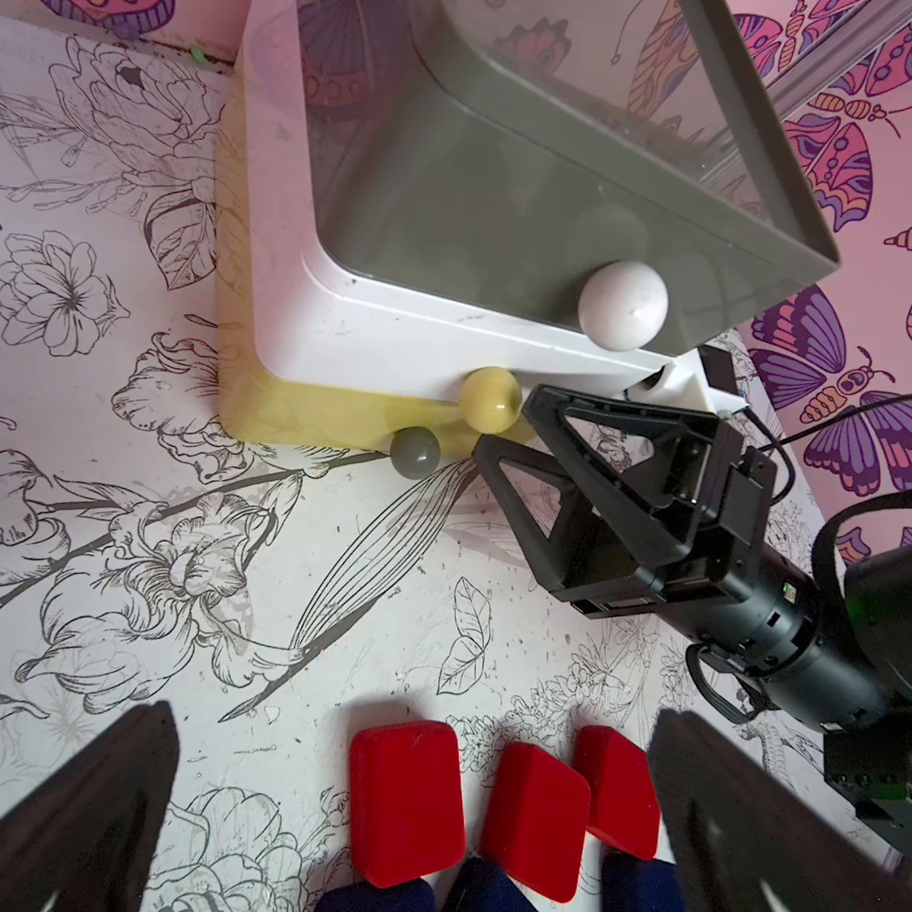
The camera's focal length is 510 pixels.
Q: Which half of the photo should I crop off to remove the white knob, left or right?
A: Right
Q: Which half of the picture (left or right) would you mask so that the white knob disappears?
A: Right
